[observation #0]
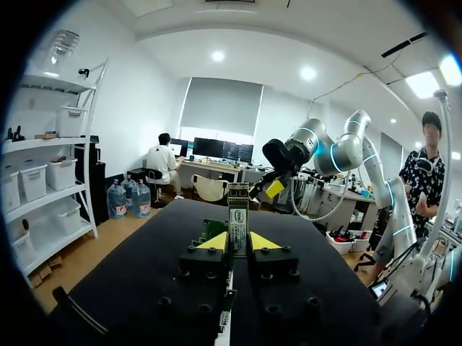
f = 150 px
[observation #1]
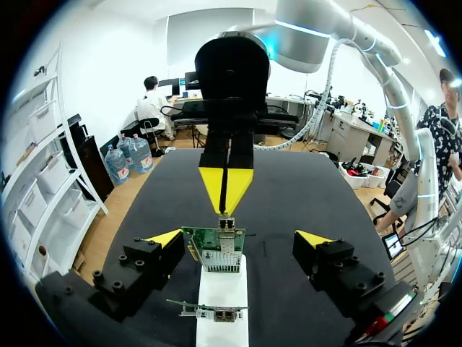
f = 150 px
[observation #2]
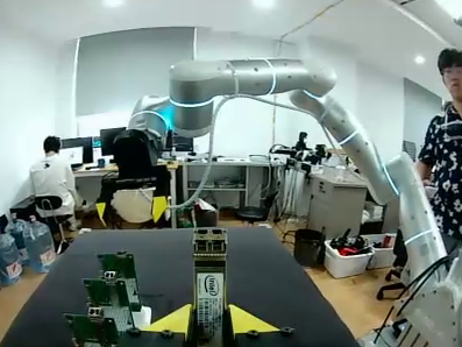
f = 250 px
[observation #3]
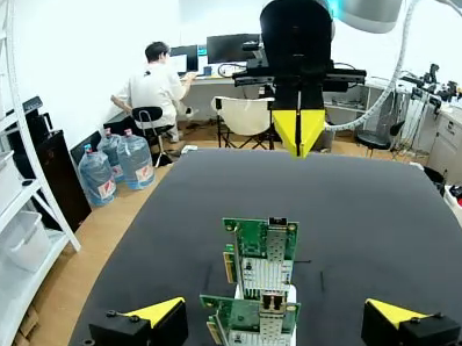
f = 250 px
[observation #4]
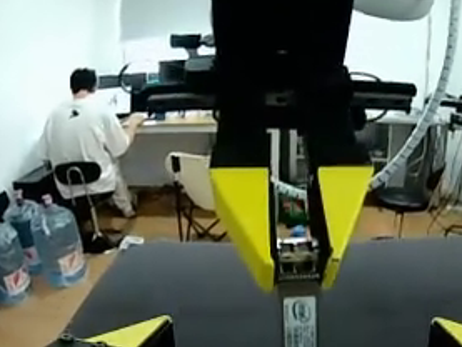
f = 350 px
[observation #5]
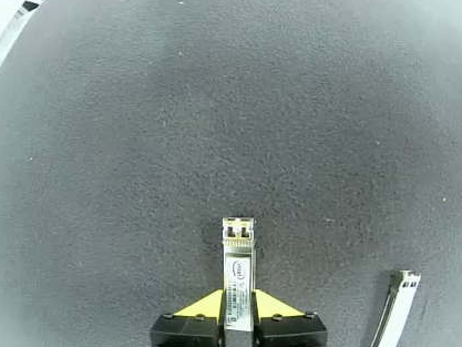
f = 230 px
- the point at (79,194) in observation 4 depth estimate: 6.6 feet
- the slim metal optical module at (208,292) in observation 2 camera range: 0.3 feet
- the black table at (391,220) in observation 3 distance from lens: 1.3 feet
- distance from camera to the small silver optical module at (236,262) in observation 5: 0.3 feet
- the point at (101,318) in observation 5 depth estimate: 0.4 feet
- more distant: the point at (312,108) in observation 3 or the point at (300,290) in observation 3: the point at (300,290) in observation 3
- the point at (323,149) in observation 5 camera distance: 0.4 feet
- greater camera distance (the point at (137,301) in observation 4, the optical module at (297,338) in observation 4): the point at (137,301) in observation 4
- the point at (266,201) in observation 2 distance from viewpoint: 6.7 feet
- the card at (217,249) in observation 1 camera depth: 0.5 feet
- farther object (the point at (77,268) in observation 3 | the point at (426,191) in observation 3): the point at (77,268) in observation 3
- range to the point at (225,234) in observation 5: 0.4 feet
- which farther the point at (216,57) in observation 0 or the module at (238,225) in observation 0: the point at (216,57) in observation 0
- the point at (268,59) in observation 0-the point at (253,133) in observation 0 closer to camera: the point at (268,59) in observation 0
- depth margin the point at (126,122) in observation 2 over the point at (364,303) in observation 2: 5.2 feet
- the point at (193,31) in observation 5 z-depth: 0.4 feet
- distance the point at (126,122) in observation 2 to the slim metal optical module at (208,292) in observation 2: 10.8 feet
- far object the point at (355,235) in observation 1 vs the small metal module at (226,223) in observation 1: the point at (355,235) in observation 1
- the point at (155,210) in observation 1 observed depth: 1.1 feet
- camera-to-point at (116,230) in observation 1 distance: 3.3 feet
